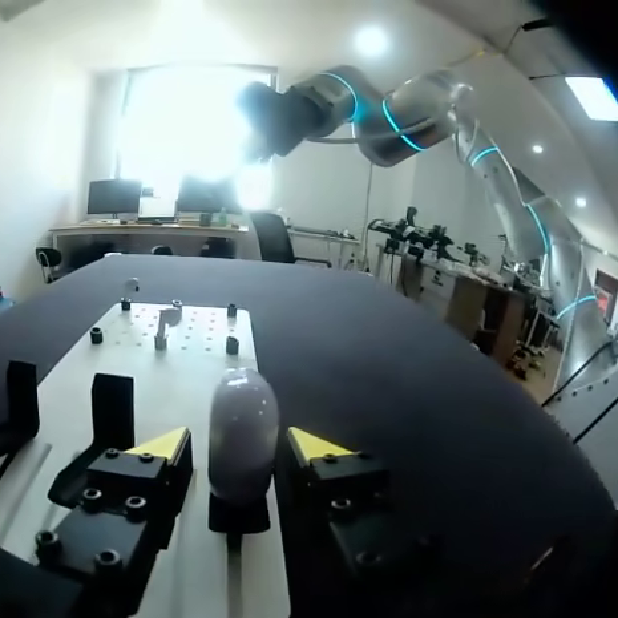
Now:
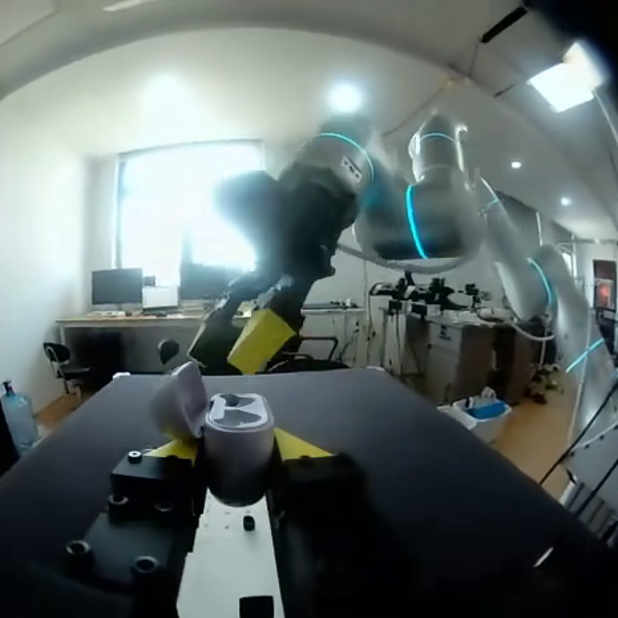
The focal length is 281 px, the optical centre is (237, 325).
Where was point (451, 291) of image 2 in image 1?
[450, 242]
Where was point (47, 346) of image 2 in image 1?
[39, 251]
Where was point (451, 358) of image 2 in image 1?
[441, 303]
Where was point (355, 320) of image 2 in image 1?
[351, 251]
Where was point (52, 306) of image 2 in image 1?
[47, 215]
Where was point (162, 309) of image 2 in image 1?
[158, 218]
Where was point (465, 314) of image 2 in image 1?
[461, 266]
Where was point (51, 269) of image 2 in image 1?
[48, 179]
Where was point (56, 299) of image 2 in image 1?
[52, 209]
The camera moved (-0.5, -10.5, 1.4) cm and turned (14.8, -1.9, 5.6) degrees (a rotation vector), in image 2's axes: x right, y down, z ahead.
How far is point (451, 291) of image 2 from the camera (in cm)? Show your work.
Match in image 1: (450, 242)
Lens distortion: too large to triangulate
Estimated depth ~ 164.2 cm
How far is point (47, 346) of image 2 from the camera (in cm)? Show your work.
Match in image 1: (39, 251)
Lens distortion: too large to triangulate
Estimated depth ~ 161.2 cm
